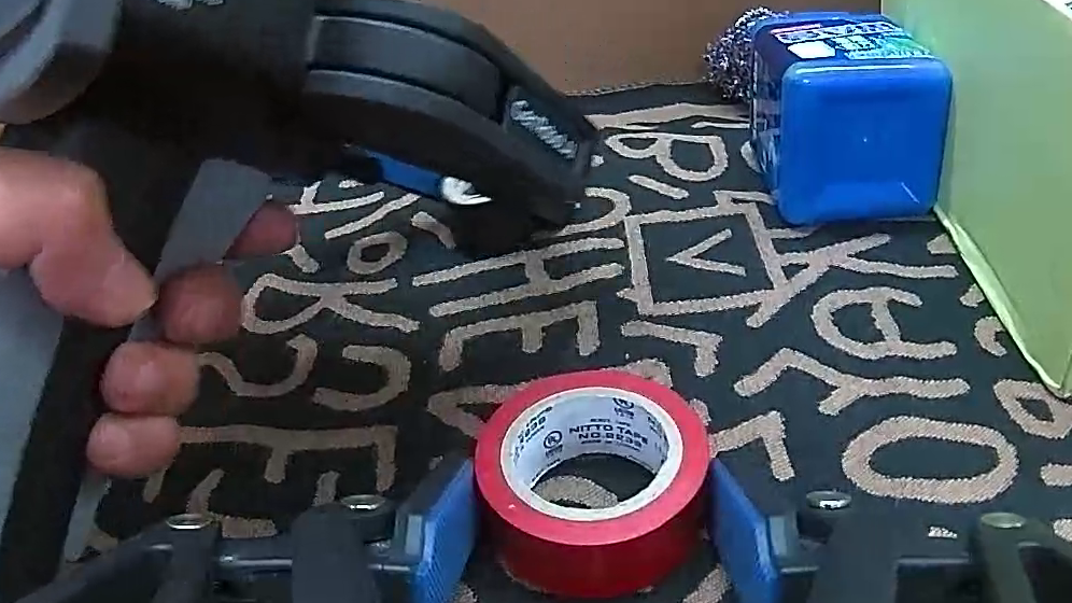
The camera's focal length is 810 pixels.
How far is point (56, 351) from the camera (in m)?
0.100
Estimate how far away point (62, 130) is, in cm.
9.6
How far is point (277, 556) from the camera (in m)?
0.086
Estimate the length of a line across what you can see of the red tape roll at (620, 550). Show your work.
Real span ≈ 4.0 cm
Opposite edges: (592, 370), (592, 598)
Span in pixels = 598 - 370 = 228 px
